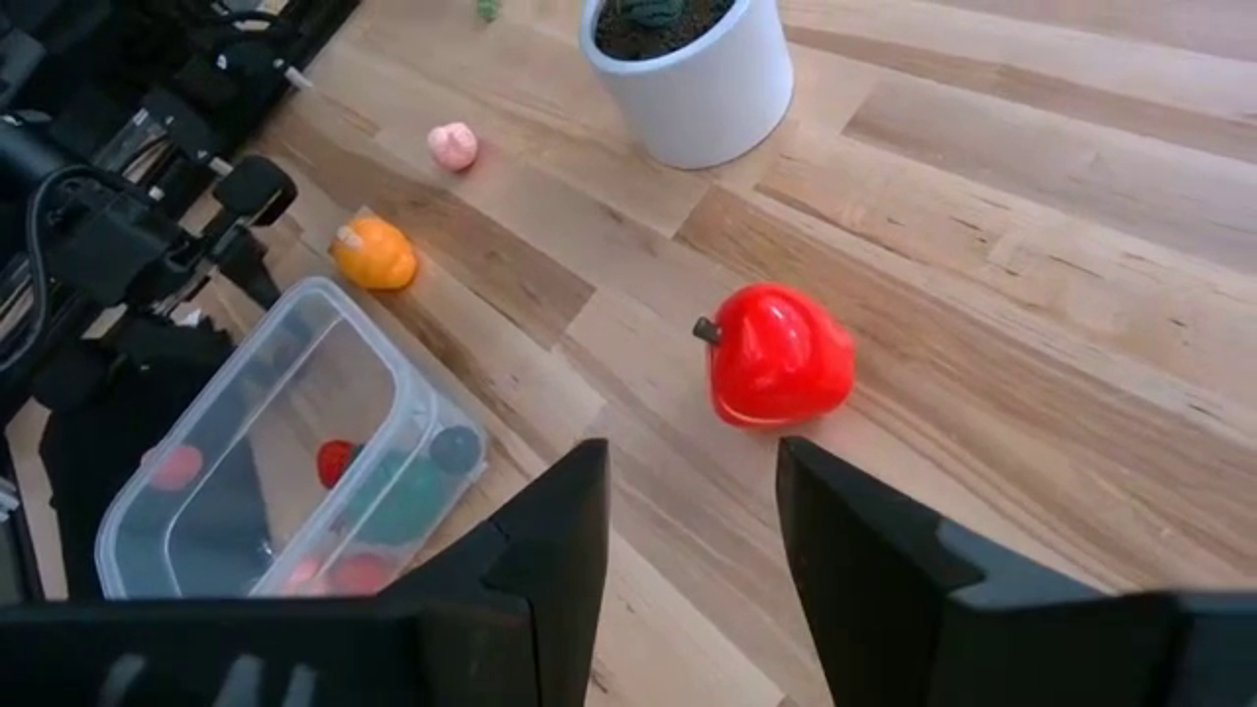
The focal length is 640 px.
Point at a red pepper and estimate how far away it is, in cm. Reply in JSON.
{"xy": [780, 354], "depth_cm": 23.8}
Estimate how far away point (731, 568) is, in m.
0.27
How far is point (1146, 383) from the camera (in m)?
0.23
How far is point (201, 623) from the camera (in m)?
0.04
